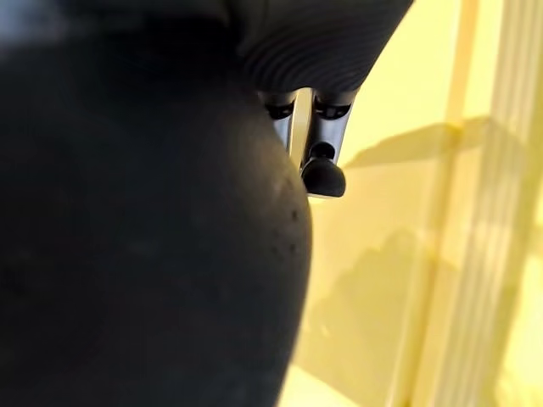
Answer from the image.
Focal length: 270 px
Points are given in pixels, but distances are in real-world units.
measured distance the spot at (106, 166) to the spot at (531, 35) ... 23.9 cm
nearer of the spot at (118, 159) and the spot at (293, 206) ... the spot at (118, 159)
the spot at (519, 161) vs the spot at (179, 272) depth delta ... 12.2 cm
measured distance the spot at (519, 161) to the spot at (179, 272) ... 22.2 cm
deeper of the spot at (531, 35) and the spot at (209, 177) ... the spot at (531, 35)
